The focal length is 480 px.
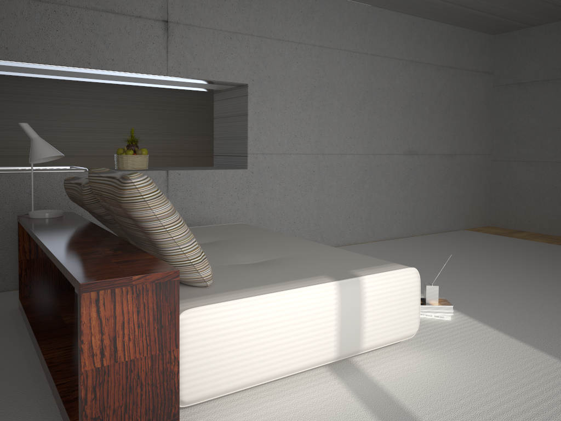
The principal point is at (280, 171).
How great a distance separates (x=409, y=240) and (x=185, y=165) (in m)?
4.65

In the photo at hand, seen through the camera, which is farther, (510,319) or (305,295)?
(510,319)

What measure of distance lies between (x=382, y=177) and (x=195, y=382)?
4.89m

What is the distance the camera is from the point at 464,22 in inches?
283

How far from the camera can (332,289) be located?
2.59 meters

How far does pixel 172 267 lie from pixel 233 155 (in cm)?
367

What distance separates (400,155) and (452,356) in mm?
4171

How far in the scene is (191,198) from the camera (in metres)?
5.08

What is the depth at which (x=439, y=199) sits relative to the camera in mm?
7323

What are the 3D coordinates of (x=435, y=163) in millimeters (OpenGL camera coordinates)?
(2321, 129, -7238)

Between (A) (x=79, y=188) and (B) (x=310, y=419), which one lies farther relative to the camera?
(A) (x=79, y=188)

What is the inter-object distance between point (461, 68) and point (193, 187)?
4763mm

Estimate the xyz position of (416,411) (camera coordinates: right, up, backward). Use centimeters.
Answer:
(64, -113, -229)

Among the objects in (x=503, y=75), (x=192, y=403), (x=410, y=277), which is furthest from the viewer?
(x=503, y=75)

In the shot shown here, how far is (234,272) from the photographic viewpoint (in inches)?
111

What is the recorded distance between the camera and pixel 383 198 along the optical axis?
666cm

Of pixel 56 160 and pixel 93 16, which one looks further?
pixel 56 160

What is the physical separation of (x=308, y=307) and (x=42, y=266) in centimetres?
238

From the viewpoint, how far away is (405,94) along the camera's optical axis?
6.81 metres

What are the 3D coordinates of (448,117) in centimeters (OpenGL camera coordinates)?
(256, 83, -737)

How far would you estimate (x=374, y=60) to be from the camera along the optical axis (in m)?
6.45

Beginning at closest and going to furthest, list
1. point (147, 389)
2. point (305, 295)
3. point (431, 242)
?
point (147, 389) < point (305, 295) < point (431, 242)

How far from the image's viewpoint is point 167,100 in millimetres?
9129
